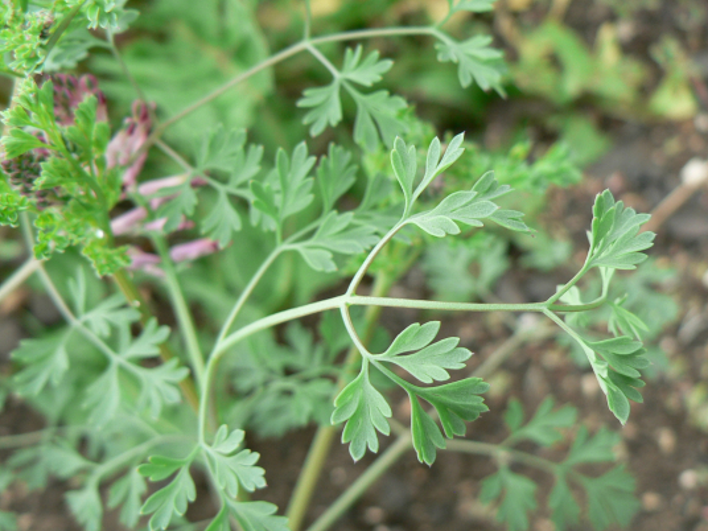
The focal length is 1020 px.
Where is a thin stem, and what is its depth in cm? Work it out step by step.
Location: (180, 307)
Edge pixels: (157, 234), (200, 378)
Apparent size = √((200 - 157)² + (378 - 234)²) = 150 px
Actual size ≈ 2.0 cm
Depth = focal length × actual size / apparent size = 1020 × 2.0 / 150 = 13.6 cm
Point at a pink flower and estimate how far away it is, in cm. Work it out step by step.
Location: (173, 252)
Edge pixels: (131, 263), (219, 245)
Apparent size = √((219 - 131)² + (263 - 245)²) = 90 px
Actual size ≈ 1.3 cm
Depth = focal length × actual size / apparent size = 1020 × 1.3 / 90 = 14.7 cm
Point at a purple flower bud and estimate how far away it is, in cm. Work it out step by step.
Location: (131, 143)
Edge pixels: (124, 189), (141, 102)
Apparent size = √((141 - 124)² + (189 - 102)²) = 89 px
Actual size ≈ 1.1 cm
Depth = focal length × actual size / apparent size = 1020 × 1.1 / 89 = 12.6 cm
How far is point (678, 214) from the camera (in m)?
0.202
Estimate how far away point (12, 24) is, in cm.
11.7
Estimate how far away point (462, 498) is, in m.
0.189
